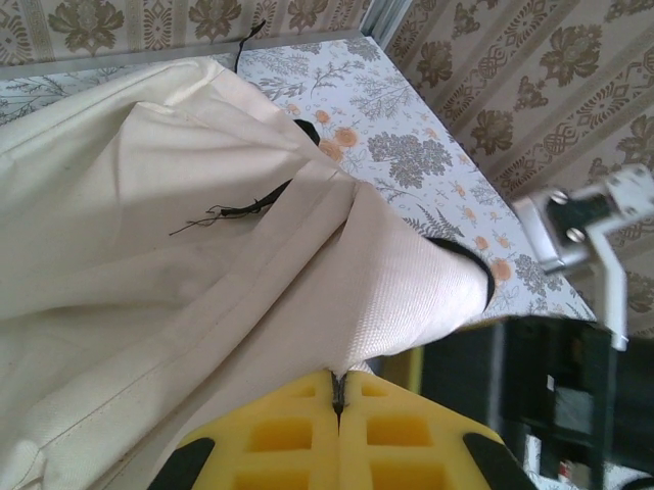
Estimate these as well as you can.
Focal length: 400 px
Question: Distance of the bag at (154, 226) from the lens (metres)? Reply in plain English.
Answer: From the lens, the bag at (154, 226) is about 0.327 m away.

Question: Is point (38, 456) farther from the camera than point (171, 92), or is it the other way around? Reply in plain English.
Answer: Comparing how far point (38, 456) and point (171, 92) are from the camera, the farther is point (171, 92).

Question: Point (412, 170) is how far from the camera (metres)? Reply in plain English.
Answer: The distance from the camera to point (412, 170) is 0.507 m.

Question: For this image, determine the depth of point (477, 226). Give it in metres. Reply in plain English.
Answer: Relative to the camera, point (477, 226) sits at a depth of 0.505 m.

